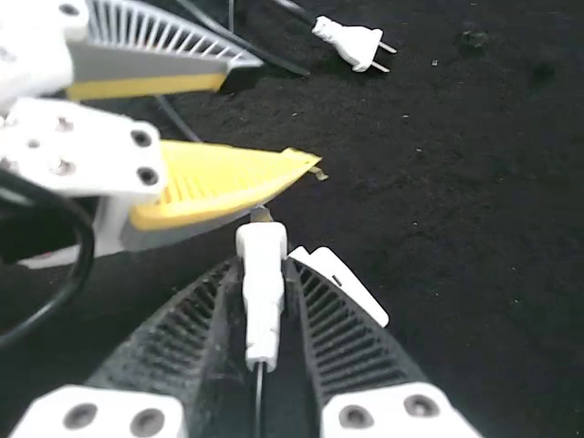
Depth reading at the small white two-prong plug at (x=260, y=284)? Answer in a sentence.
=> I'd estimate 11.7 cm.
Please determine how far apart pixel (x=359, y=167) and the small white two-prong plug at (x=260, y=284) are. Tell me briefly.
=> Around 13.9 cm, point to point.
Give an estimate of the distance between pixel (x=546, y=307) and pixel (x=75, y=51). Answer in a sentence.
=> It's about 24.6 cm.
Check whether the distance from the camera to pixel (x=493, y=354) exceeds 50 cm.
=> No.
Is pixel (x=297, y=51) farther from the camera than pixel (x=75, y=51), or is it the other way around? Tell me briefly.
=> Pixel (x=297, y=51), I'd say.
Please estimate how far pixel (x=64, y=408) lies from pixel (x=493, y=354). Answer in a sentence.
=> I get 20.8 cm.
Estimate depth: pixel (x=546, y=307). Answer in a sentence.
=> It's roughly 22.5 cm from the lens.
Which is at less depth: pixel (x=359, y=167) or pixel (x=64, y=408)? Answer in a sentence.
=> It's pixel (x=64, y=408).
